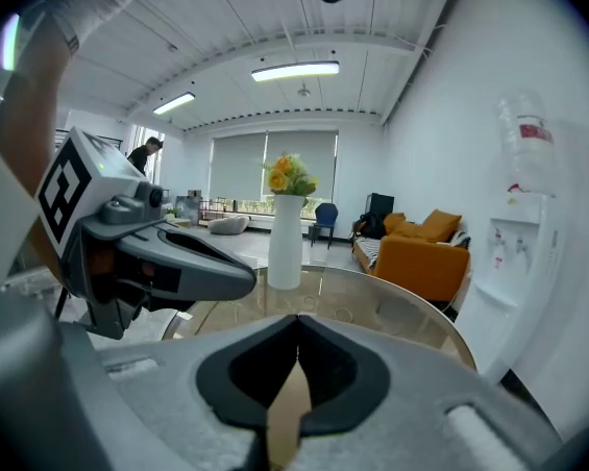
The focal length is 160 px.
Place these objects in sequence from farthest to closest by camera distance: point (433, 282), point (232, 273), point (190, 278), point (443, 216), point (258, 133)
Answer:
point (258, 133), point (443, 216), point (433, 282), point (232, 273), point (190, 278)

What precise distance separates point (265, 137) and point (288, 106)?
0.97 meters

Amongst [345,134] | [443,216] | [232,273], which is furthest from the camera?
[345,134]

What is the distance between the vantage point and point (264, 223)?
403.9cm

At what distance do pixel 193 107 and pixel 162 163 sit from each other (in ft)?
7.12

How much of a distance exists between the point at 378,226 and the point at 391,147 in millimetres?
2073

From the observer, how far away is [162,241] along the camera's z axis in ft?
0.33

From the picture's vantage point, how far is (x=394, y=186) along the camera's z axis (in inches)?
97.72

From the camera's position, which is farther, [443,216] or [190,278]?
[443,216]

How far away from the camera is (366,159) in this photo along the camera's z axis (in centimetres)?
313.9

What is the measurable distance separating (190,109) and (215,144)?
1.23 m

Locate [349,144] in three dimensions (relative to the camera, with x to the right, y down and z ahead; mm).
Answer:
(1260, -2106, 3188)

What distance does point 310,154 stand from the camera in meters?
3.53

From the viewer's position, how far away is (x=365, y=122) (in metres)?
2.97

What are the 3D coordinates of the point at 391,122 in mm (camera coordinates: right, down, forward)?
(2039, -2411, 2559)

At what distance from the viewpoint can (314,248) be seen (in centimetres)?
294.0

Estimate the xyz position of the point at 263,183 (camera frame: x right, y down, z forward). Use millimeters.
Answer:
(-803, -1319, 3864)

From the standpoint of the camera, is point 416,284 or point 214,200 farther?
point 214,200

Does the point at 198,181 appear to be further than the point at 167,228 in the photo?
Yes

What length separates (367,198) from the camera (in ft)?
9.68

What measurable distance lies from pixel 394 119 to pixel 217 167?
451.2cm

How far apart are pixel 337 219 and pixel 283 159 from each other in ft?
11.03

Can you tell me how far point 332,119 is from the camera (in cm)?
309.7
